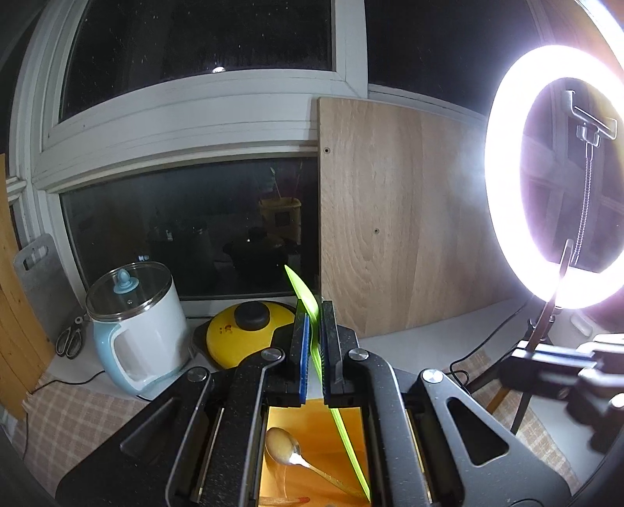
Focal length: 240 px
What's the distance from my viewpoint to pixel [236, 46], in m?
0.279 m.

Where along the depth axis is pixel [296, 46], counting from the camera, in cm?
29.6 cm.

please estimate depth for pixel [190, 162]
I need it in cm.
35.2 cm.

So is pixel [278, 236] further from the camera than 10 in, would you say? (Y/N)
Y.

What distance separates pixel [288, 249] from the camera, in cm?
47.5 cm.

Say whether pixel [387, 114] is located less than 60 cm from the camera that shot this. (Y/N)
Y.

